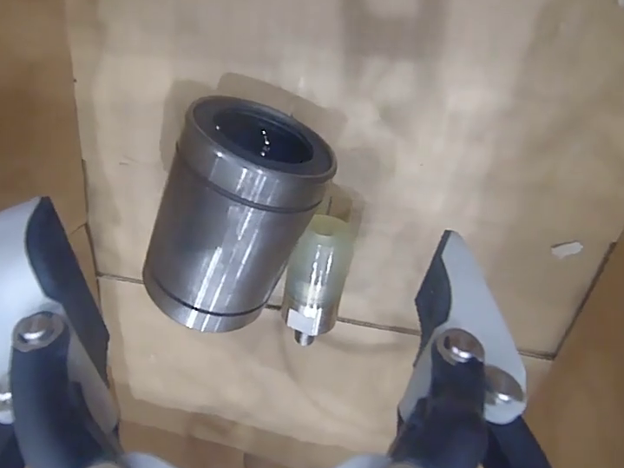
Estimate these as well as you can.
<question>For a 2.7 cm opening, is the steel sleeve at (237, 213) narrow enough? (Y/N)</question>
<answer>N.</answer>
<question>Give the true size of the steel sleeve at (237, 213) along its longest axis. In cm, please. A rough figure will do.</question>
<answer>8 cm.</answer>
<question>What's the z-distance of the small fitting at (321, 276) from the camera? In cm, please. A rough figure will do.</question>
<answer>17 cm.</answer>
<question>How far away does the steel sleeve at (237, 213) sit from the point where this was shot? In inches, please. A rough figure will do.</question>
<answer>5 in.</answer>
